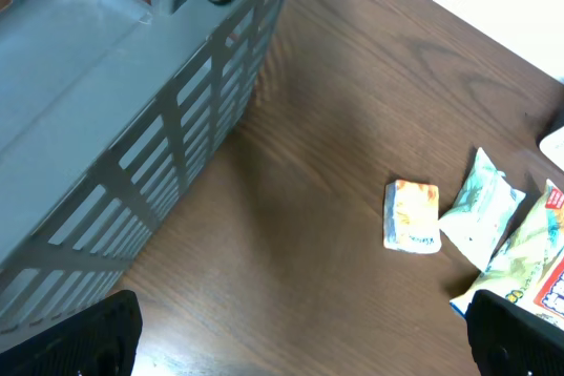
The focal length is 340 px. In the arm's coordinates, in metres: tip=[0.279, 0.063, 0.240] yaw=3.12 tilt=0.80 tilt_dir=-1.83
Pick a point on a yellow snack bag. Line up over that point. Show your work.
Yellow snack bag: at (556, 267)
Spot straight below the gripper: (236, 303)
Error right in the picture ≈ 0.336 m
Error up in the picture ≈ 0.039 m
Picture right, in the arm's axes = (cos(yaw), sin(yaw)) = (cos(3.12), sin(3.12)) = (-1.000, 0.022)
Picture up, in the arm's axes = (-sin(yaw), cos(yaw)) = (-0.022, -1.000)
Move = error right × picture right + error up × picture up = 0.336 × (-1.000, 0.022) + 0.039 × (-0.022, -1.000) = (-0.337, -0.032) m
Target = tip + move = (0.279, 0.063) + (-0.337, -0.032) = (-0.058, 0.031) m
Length of the move = √((-0.337)² + (-0.032)²) = 0.339 m
Lined up before moving (within 0.02 m)? 0.339 ≥ 0.02, so no
